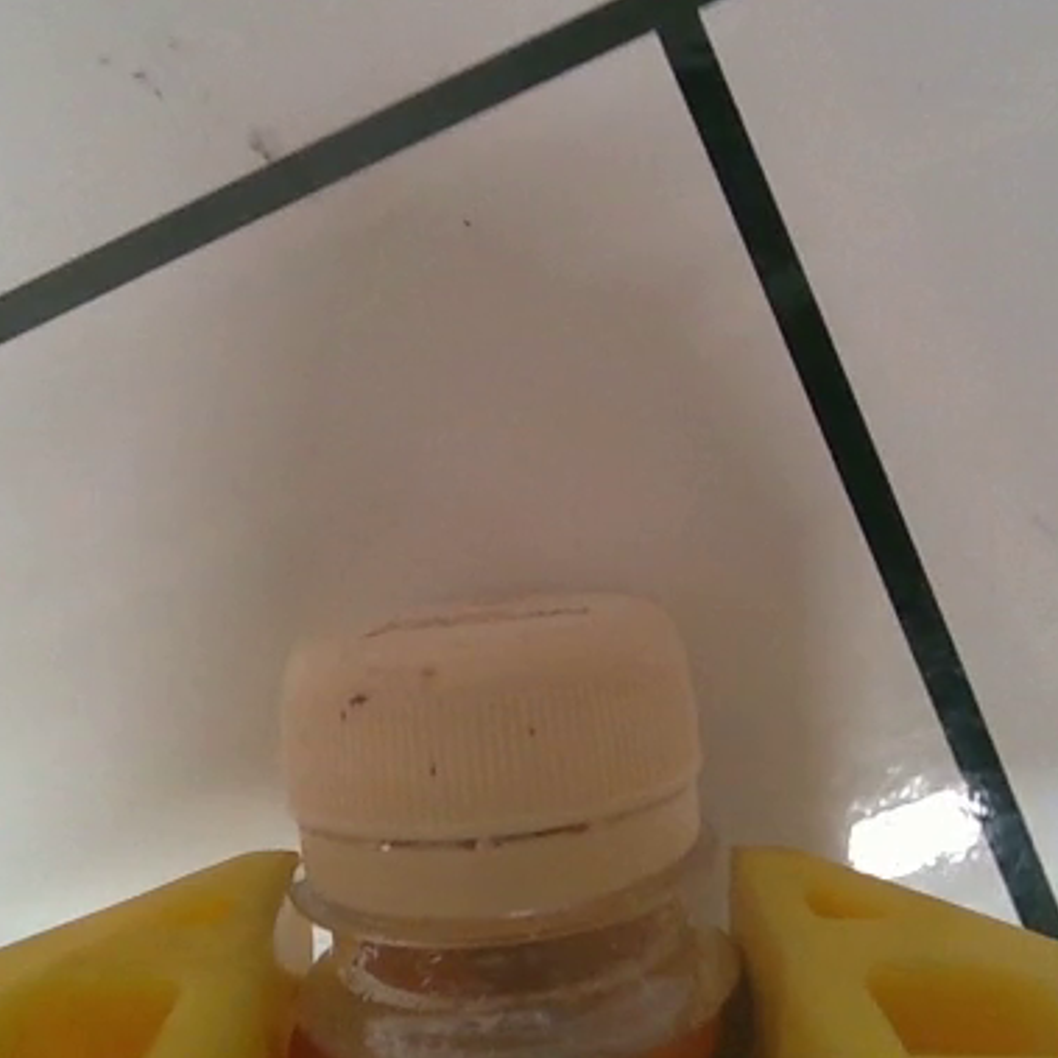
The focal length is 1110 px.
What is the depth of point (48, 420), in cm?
10.2
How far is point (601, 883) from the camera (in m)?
0.077
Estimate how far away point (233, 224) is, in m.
0.099
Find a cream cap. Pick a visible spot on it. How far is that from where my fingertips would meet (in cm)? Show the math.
Where the fingertips would meet: pixel (520, 912), depth ≈ 9.3 cm
Cream cap: pixel (492, 760), depth ≈ 7.6 cm
Ahead = object depth - fingertip depth = 7.6 - 9.3 = -1.7 cm
Right of the fingertips ≈ -0.2 cm
Down from the fingertips ≈ -1.7 cm
Total distance = √(ahead² + right² + down²) = √((-1.7)² + (-0.2)² + (-1.7)²) = 2.4 cm
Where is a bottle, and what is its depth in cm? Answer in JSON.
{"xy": [526, 995], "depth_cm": 7.5}
